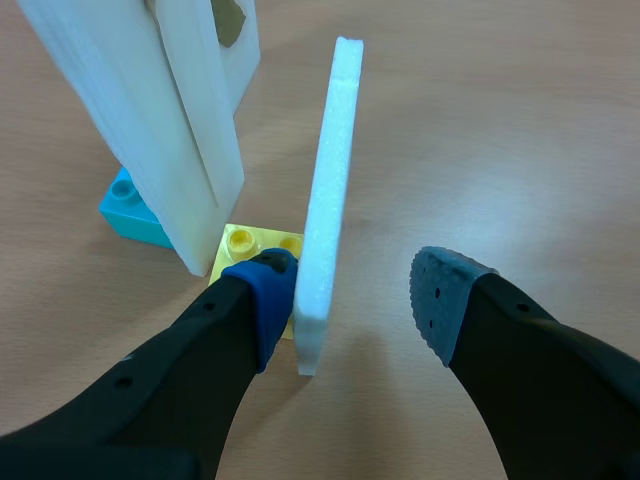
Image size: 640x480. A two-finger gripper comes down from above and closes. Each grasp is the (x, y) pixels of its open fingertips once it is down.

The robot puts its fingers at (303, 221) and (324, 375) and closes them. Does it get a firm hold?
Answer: No

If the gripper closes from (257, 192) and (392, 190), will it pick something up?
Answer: Yes

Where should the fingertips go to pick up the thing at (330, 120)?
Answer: [[269, 215], [375, 229]]

